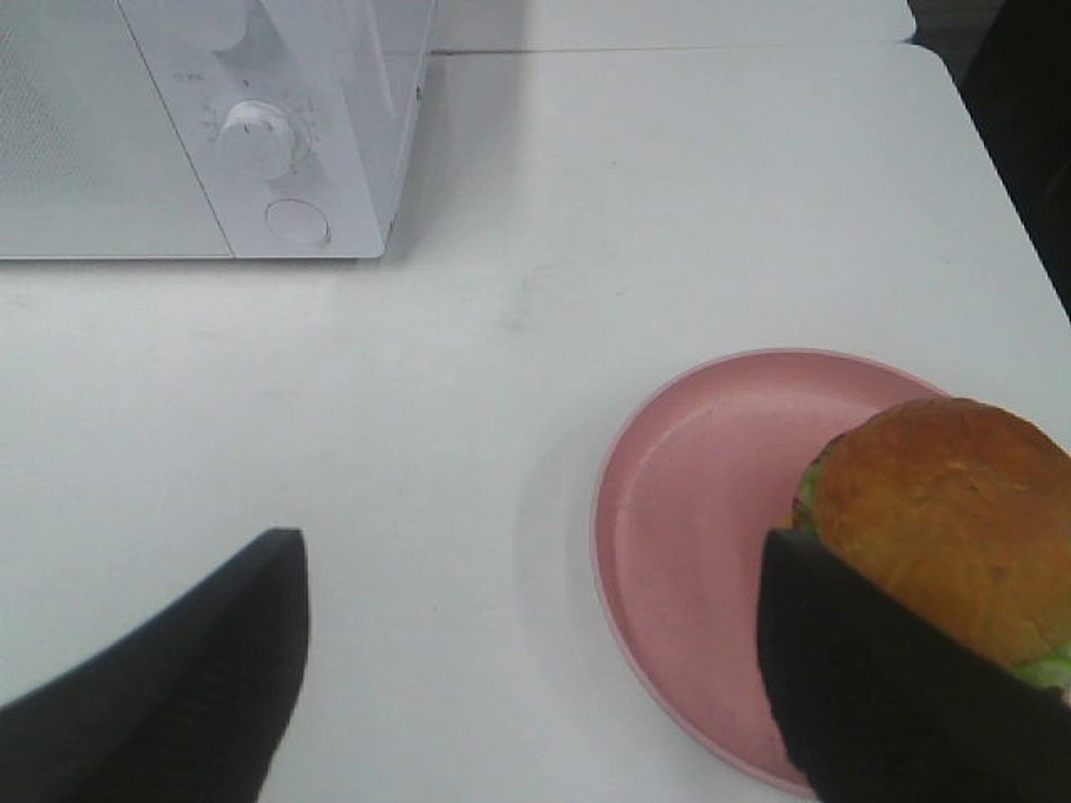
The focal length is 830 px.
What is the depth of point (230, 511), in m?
0.423
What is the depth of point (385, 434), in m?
0.448
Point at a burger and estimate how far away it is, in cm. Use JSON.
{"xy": [942, 497], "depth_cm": 30.4}
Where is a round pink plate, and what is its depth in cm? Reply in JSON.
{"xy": [700, 475], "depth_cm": 42.0}
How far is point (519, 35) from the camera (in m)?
0.690
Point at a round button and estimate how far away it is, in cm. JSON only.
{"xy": [295, 221], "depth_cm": 48.5}
